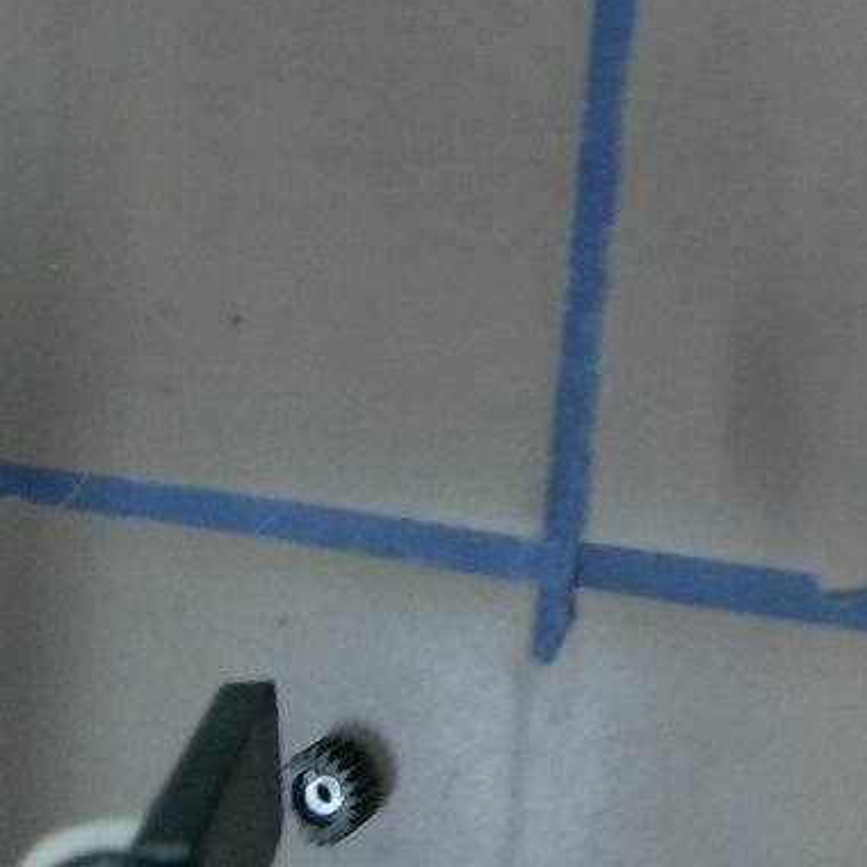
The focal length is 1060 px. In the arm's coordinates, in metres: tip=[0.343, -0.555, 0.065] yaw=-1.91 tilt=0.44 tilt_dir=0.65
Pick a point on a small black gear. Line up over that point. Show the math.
Small black gear: at (331, 781)
Spot straight below the gripper: (693, 629)
Gap right in the image: about -0.085 m
Gap up in the image: about -0.038 m
Image right, in the arm's axes = (cos(yaw), sin(yaw)) = (cos(-1.91), sin(-1.91)) = (-0.333, -0.943)
Image up, in the arm's axes = (-sin(yaw), cos(yaw)) = (0.943, -0.333)
Move = gap right * image right + gap up * image up = -0.085 * (-0.333, -0.943) + (-0.038) * (0.943, -0.333) = (-0.008, 0.093) m
Goal = tip + move = (0.343, -0.555) + (-0.008, 0.093) = (0.335, -0.462) m
Length of the move = sqrt((-0.008)^2 + 0.093^2) = 0.093 m
Lined up to begin with (within 0.02 m)? 0.093 >= 0.02, so no
